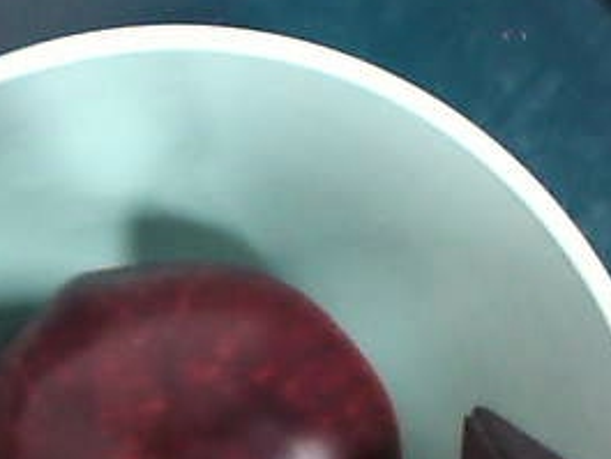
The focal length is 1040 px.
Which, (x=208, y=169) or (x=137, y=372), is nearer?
(x=137, y=372)

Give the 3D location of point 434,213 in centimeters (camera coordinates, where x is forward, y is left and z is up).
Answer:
(15.3, -1.8, 0.2)

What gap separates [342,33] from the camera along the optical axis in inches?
8.09

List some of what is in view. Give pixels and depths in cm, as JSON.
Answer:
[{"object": "bowl", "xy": [524, 264], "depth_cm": 14.7}]

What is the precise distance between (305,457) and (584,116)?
0.378ft

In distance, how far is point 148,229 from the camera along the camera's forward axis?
177mm

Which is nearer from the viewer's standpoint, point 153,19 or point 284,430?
point 284,430

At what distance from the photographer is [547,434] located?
0.15m

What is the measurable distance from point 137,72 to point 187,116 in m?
0.01

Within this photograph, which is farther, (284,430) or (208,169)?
(208,169)

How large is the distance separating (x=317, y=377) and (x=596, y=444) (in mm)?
40

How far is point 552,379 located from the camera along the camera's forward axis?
0.15m

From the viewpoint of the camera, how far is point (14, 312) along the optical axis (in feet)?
0.57

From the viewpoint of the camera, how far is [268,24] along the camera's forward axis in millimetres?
203

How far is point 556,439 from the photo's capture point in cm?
15.0

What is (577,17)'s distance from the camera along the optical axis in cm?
21.7

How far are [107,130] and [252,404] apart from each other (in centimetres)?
4.8

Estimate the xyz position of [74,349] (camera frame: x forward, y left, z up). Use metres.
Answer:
(0.129, 0.029, -0.015)
